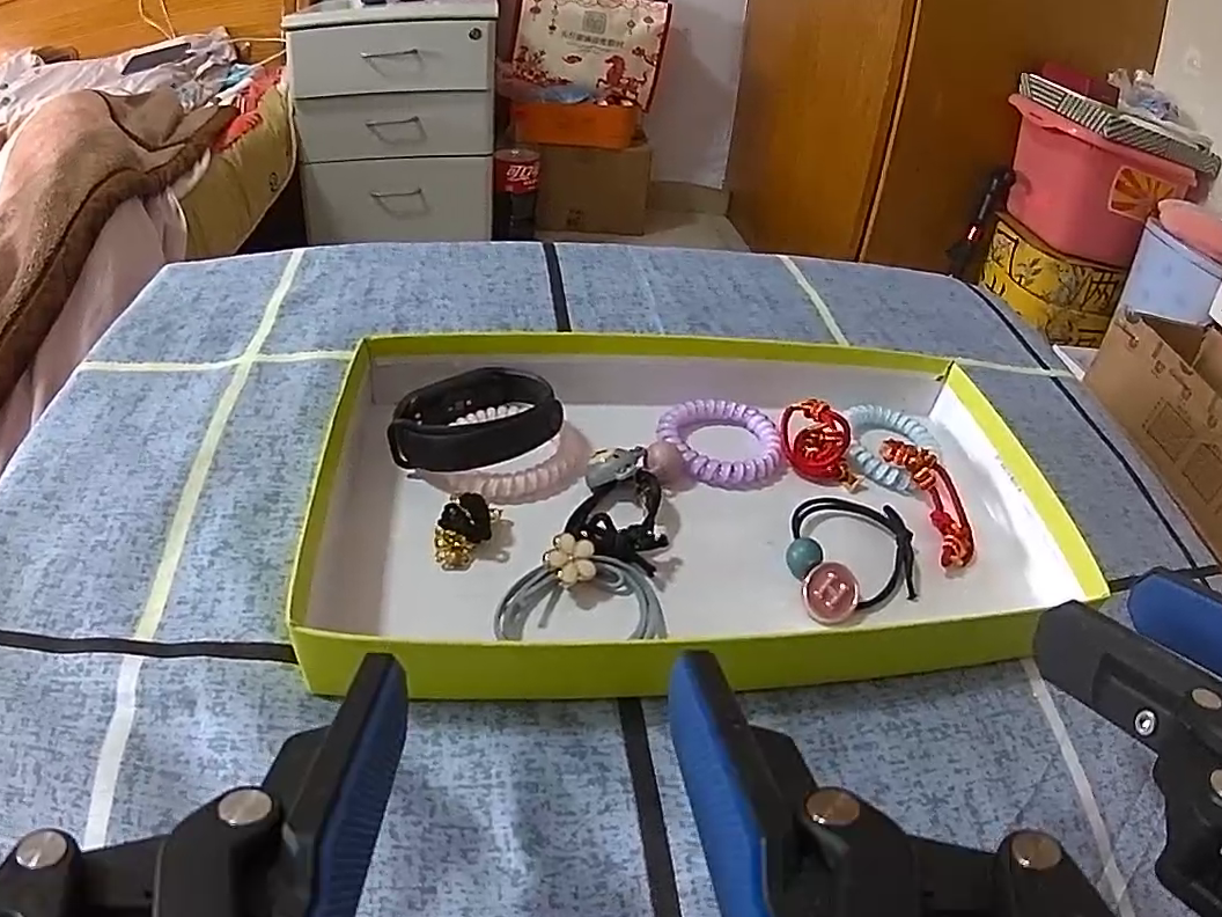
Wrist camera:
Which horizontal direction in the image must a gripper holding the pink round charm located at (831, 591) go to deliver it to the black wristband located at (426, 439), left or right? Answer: left
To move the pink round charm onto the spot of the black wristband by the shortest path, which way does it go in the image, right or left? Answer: left
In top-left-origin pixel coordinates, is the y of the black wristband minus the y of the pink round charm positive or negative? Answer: negative
